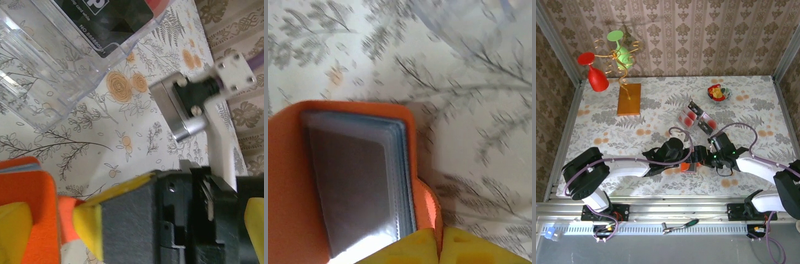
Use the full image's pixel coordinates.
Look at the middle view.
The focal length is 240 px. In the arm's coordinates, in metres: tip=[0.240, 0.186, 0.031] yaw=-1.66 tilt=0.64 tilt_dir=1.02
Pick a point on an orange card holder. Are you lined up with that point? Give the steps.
Orange card holder: pixel (278, 186)
Spot straight below the gripper: (463, 219)
Error right in the picture ≈ -0.092 m
Error up in the picture ≈ 0.010 m
Picture right, in the arm's axes = (cos(yaw), sin(yaw)) = (cos(-1.66), sin(-1.66)) = (-0.089, -0.996)
Picture up, in the arm's axes = (-sin(yaw), cos(yaw)) = (0.996, -0.089)
Move = error right × picture right + error up × picture up = -0.092 × (-0.089, -0.996) + 0.010 × (0.996, -0.089) = (0.018, 0.091) m
Goal = tip + move = (0.240, 0.186) + (0.018, 0.091) = (0.258, 0.277) m
Distance to move = √(0.018² + 0.091²) = 0.093 m
Lined up (within 0.02 m)? 0.093 ≥ 0.02, so no
